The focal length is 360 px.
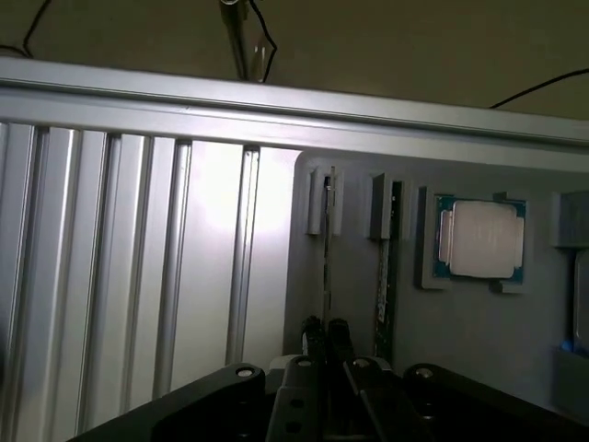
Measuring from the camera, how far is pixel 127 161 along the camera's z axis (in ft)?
0.677

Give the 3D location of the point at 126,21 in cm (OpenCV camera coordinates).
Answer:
(-48.3, -58.6, 103.3)

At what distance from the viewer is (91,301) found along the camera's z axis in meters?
0.203

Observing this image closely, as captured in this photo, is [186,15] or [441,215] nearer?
[441,215]

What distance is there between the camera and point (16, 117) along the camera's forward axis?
0.660ft

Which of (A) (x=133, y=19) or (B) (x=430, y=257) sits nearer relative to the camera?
(B) (x=430, y=257)

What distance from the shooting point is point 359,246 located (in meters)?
0.208

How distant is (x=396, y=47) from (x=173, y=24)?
661 mm

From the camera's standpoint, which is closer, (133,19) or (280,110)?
(280,110)

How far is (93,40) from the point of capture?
3.363ft

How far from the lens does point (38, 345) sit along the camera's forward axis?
199 millimetres

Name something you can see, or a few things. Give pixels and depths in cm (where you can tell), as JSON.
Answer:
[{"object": "silver processor", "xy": [480, 237], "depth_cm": 19.9}, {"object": "ram", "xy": [329, 250]}, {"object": "grey holder", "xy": [350, 275], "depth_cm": 20.7}]

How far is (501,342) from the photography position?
0.693 ft

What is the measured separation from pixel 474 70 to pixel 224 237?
117.4 cm

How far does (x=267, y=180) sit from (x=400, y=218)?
7.8 centimetres

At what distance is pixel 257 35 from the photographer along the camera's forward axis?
1.035m

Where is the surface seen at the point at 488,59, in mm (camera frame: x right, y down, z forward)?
(599, -511, 1106)

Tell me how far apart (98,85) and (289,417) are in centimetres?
20.7
